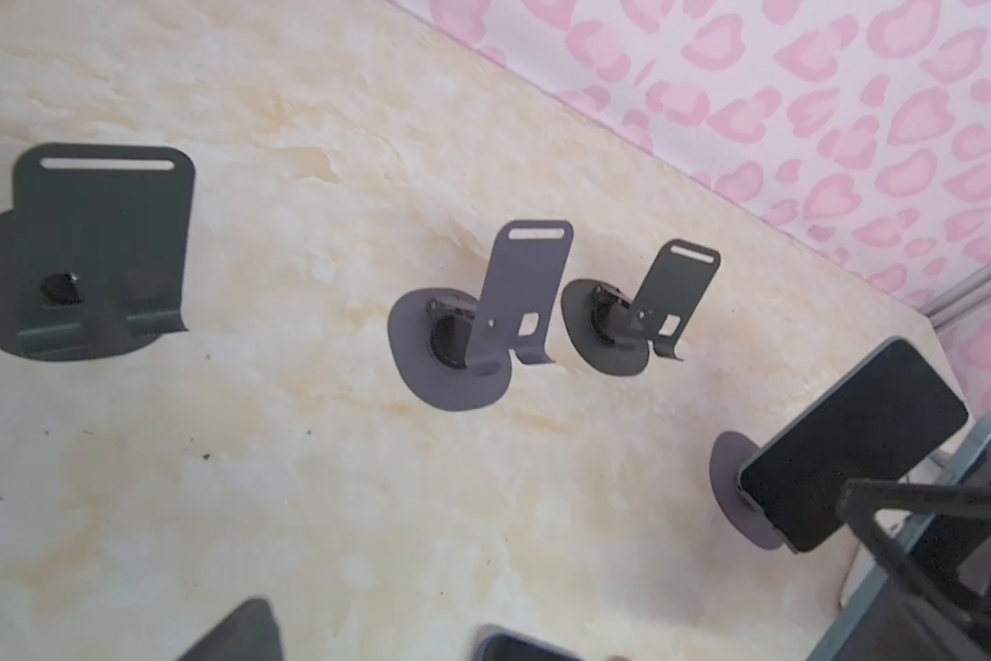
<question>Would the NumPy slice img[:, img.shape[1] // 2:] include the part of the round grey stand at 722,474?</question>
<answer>Yes</answer>
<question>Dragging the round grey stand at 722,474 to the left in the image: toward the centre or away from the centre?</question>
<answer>Toward the centre</answer>
